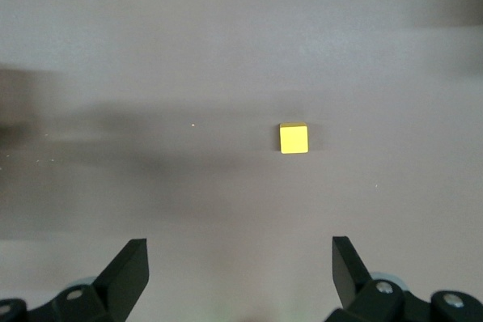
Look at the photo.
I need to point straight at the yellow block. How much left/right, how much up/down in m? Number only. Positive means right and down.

(0.076, -0.006)

